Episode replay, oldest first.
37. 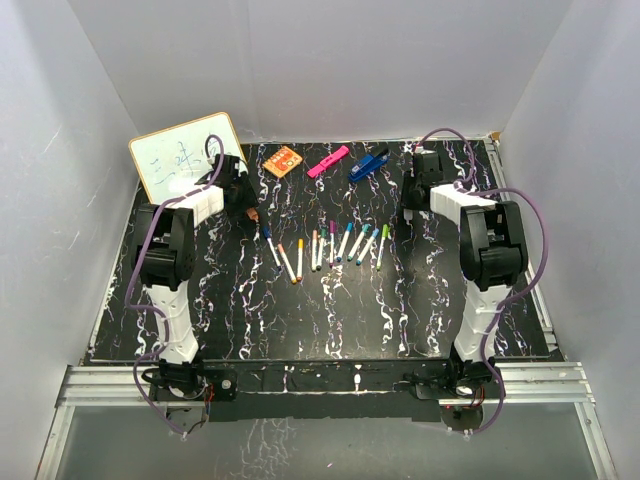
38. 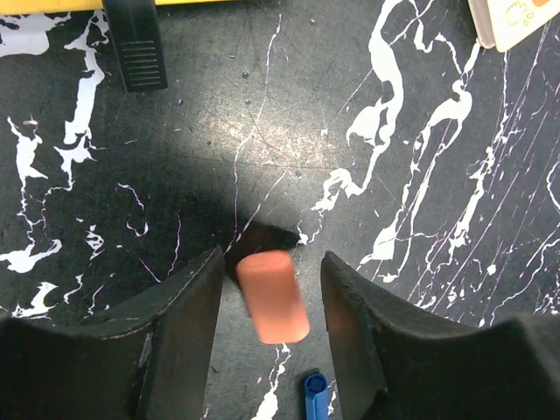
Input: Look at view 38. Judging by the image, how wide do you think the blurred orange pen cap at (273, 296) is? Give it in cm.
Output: 2.3 cm
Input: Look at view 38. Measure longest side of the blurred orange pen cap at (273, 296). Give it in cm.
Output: 4.0 cm
